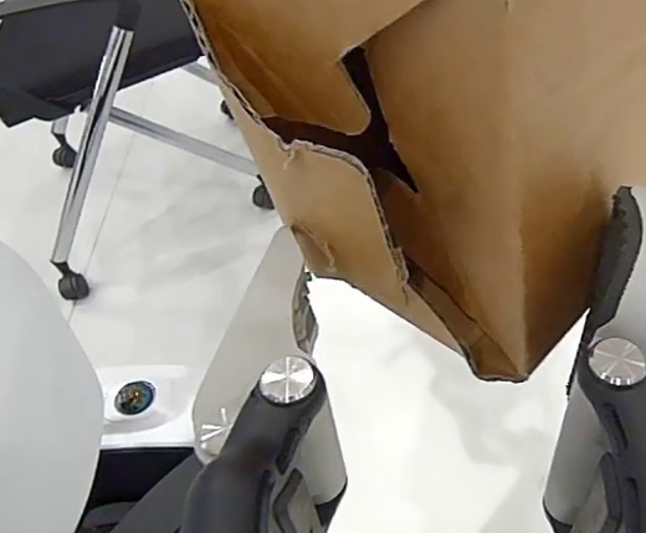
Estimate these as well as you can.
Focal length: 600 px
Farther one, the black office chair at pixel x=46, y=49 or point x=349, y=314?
The black office chair at pixel x=46, y=49.
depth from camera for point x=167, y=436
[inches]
32.1 inches.
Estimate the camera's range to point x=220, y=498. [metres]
0.079 metres.
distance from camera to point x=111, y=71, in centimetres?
104.6 centimetres.
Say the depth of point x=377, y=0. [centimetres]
9.0 centimetres.
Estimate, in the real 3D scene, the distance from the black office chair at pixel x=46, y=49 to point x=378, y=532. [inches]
42.6 inches.
